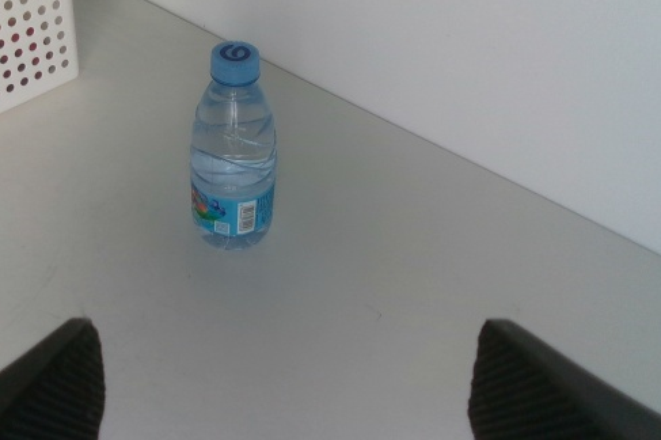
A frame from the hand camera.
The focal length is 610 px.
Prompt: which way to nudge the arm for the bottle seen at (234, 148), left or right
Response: left

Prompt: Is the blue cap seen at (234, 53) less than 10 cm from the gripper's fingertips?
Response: no

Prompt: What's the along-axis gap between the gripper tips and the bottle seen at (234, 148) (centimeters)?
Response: 30.7 cm

